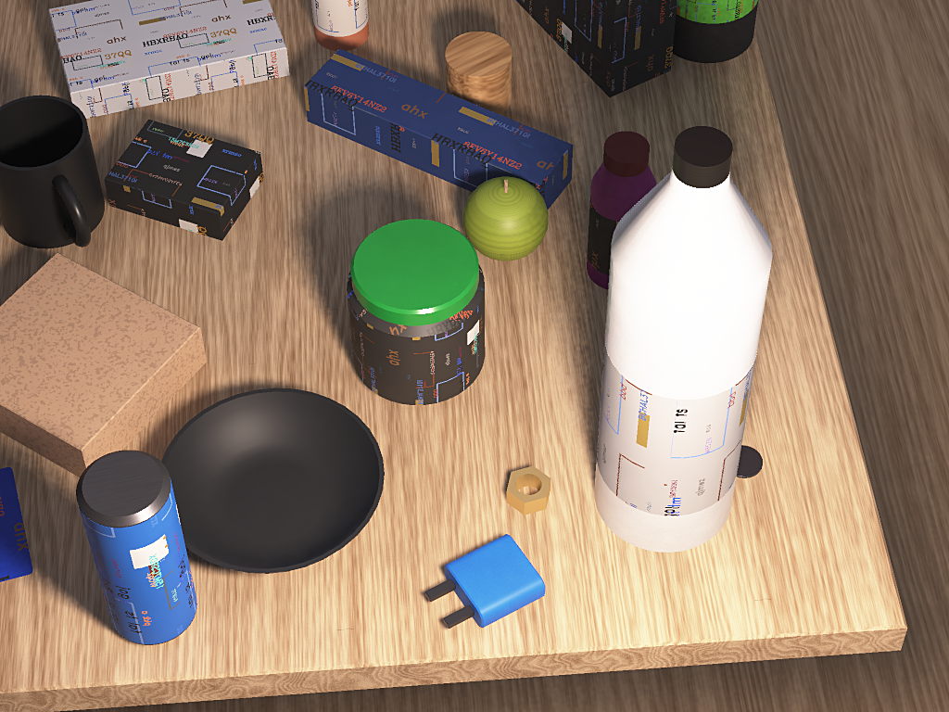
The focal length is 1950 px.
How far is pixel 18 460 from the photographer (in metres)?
1.27

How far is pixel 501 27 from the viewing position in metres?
1.53

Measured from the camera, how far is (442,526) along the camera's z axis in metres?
1.23

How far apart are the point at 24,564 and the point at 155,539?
0.518ft

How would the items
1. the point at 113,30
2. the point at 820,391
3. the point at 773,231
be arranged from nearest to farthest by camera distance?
the point at 820,391
the point at 773,231
the point at 113,30

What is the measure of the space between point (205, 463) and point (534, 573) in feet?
0.74

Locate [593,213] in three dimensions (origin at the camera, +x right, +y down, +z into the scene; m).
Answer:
(0.080, -0.096, 1.315)

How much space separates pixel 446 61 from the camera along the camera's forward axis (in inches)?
56.92

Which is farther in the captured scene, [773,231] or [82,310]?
[773,231]

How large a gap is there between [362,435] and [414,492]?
0.164 feet

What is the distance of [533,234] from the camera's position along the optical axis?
1345 millimetres

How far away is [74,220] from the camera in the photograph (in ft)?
4.36

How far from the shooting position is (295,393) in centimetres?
126.2

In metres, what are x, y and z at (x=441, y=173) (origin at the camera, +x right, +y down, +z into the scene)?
(-0.024, -0.133, 1.423)

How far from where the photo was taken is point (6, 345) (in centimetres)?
128.3

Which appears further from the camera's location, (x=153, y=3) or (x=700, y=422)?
(x=153, y=3)

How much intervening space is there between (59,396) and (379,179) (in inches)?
12.00
